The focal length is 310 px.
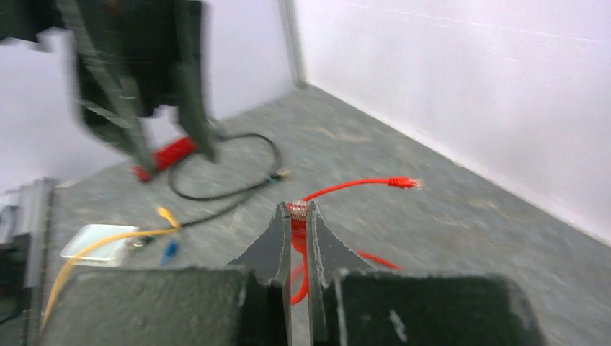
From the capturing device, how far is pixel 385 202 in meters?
0.53

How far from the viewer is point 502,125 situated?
0.49m

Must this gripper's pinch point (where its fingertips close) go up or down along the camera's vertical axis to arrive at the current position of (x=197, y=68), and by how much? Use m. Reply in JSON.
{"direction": "up", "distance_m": 0.097}

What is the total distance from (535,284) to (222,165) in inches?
22.68

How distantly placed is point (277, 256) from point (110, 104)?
7.64 inches

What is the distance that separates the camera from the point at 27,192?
709mm

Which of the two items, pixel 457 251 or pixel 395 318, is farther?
pixel 457 251

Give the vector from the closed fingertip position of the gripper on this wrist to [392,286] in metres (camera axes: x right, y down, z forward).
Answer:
(0.011, -0.005, -0.117)

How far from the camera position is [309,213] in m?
0.13

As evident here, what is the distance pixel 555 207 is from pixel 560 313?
0.584 feet

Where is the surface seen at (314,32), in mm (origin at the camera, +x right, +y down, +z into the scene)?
(28, -376, 820)

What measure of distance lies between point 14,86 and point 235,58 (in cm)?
48.5

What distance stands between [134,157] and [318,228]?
0.17 m

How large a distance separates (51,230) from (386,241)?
633 millimetres

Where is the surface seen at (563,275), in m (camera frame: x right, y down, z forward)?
(0.327, 0.128, 0.388)

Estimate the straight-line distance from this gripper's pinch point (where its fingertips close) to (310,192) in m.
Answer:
0.42

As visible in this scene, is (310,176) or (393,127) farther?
(393,127)

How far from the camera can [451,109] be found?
0.56 metres

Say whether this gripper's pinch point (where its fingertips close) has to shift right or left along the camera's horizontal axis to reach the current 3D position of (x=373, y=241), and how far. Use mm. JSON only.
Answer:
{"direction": "right", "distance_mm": 107}

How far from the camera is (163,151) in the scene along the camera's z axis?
69.0cm

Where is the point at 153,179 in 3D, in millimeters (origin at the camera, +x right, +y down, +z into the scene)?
(-329, 12, 679)

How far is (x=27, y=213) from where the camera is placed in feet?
2.14

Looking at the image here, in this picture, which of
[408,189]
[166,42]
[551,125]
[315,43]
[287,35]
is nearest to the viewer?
[166,42]

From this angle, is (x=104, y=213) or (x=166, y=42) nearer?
(x=166, y=42)

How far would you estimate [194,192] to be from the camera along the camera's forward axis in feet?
2.05

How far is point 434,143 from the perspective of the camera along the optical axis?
61.8 centimetres

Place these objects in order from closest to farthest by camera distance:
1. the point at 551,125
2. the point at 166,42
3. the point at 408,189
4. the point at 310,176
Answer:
the point at 166,42 → the point at 551,125 → the point at 408,189 → the point at 310,176
